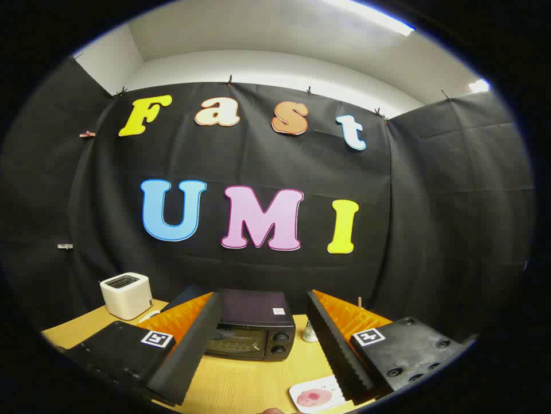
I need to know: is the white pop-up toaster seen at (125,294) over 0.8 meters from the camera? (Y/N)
N

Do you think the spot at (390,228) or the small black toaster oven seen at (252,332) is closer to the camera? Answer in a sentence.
The small black toaster oven seen at (252,332) is the nearer one.

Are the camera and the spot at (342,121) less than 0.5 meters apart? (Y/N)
N

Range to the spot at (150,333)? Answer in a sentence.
Its depth is about 0.054 meters.

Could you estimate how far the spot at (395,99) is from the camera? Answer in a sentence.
The spot at (395,99) sits about 1.240 meters away.

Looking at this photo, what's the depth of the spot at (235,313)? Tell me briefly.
Maybe 0.383 meters.

